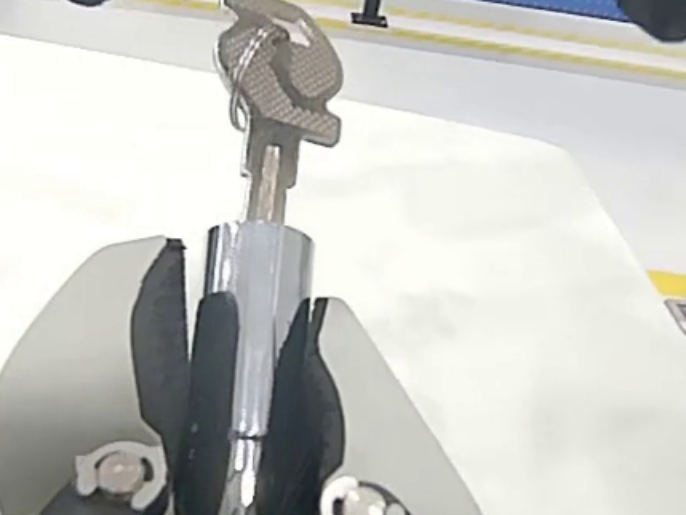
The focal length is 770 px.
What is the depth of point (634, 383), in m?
0.376
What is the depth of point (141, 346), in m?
0.106
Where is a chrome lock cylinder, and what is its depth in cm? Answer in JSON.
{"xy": [243, 373], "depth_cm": 11.5}
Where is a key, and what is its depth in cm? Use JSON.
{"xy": [279, 87], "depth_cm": 13.8}
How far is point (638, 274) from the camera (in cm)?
46.9
